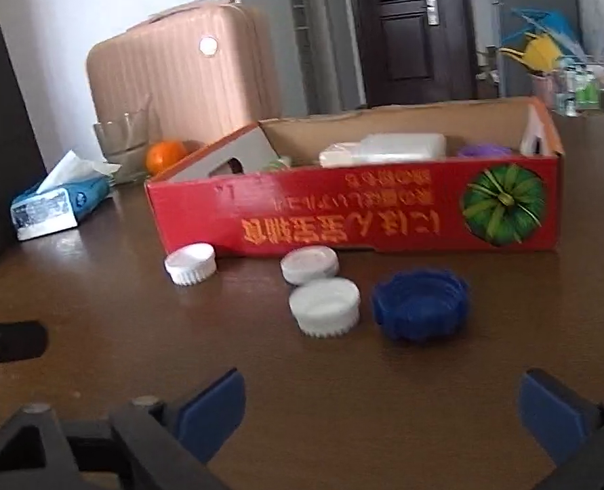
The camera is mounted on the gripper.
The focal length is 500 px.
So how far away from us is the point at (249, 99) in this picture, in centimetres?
Depth: 72.7 cm.

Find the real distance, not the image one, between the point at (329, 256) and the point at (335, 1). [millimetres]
About 4515 mm apart.

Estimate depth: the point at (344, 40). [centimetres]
About 453.5 cm.

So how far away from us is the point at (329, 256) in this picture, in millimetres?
About 357 mm from the camera.

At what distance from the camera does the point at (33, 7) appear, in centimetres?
I'd say 321.5 cm.

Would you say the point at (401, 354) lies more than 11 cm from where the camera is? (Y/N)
Y

